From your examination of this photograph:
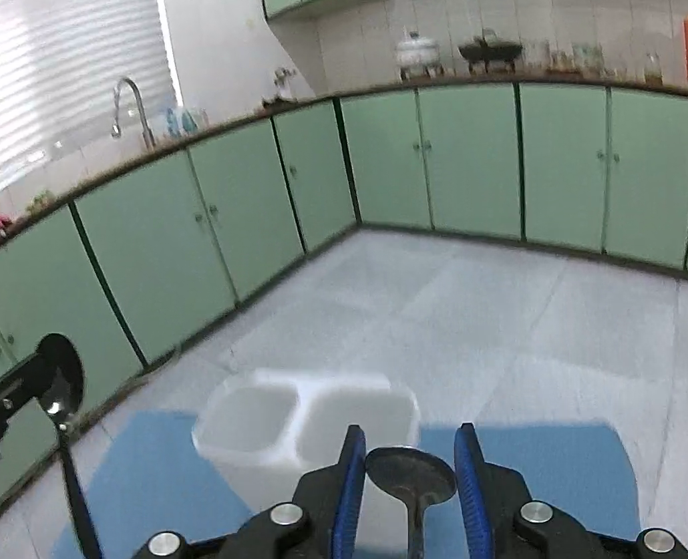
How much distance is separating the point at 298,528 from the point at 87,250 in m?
1.45

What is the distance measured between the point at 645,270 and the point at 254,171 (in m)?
1.69

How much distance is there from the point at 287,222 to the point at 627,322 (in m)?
1.47

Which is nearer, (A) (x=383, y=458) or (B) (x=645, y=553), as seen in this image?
(B) (x=645, y=553)

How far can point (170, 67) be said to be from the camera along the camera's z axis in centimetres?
178.0

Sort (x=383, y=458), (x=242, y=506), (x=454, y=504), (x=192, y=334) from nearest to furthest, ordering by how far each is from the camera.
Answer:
(x=383, y=458) < (x=454, y=504) < (x=242, y=506) < (x=192, y=334)

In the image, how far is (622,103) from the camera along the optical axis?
113.2cm

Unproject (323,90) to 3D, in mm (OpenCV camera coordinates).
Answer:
(-176, -1288, 2590)

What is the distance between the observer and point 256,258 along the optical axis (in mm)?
1771

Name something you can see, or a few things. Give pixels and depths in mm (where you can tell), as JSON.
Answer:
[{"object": "metal spoon", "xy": [410, 471], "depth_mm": 111}, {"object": "holder", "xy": [290, 427], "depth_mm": 247}, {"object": "black spoon", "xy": [80, 513]}, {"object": "mat", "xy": [550, 477], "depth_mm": 283}]

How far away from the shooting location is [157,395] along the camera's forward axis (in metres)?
1.36

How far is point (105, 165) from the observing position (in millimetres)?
1638

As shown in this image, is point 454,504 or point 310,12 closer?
point 454,504

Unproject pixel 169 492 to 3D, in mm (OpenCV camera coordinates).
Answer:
(-193, 212, 361)

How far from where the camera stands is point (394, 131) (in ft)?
6.13

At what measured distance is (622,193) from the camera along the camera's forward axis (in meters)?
1.29

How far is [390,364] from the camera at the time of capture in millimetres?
1238

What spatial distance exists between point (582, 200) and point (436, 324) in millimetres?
794
